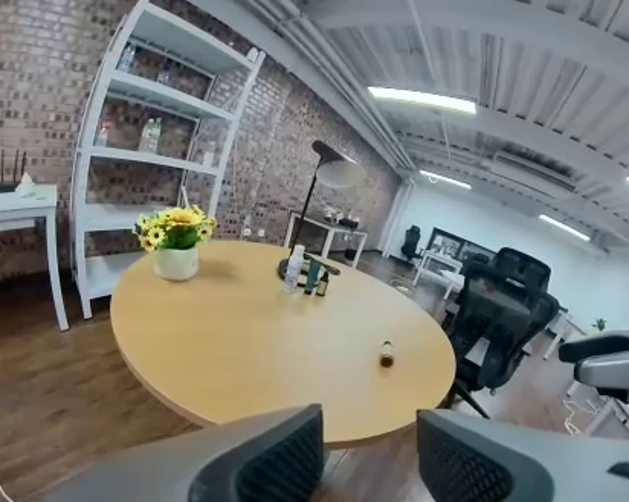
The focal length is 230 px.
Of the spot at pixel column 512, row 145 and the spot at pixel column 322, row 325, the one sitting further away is the spot at pixel column 512, row 145.
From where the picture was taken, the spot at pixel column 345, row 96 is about three hundred nineteen centimetres away.
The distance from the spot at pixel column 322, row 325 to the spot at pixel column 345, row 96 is three hundred sixty-four centimetres.
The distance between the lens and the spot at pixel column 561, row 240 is three hundred thirty-four centimetres.
